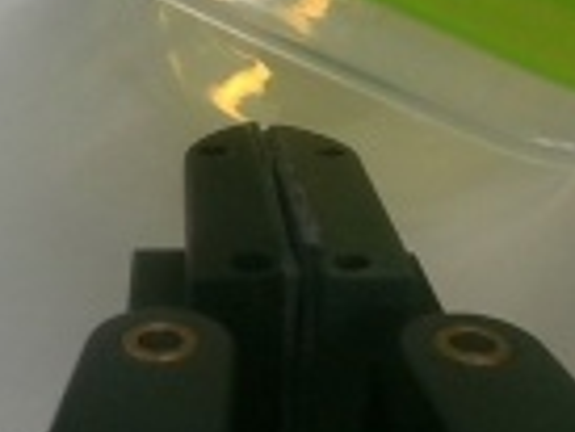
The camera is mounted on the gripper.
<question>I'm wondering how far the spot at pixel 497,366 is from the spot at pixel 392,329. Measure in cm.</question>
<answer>1.2 centimeters</answer>
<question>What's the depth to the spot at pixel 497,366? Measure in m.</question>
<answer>0.077 meters</answer>
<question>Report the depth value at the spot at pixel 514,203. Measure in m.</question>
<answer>0.134 meters</answer>
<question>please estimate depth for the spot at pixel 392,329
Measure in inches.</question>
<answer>3.4 inches</answer>
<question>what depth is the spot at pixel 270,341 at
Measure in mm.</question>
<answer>85 millimeters</answer>
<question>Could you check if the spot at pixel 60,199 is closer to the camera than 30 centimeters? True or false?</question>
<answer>true</answer>
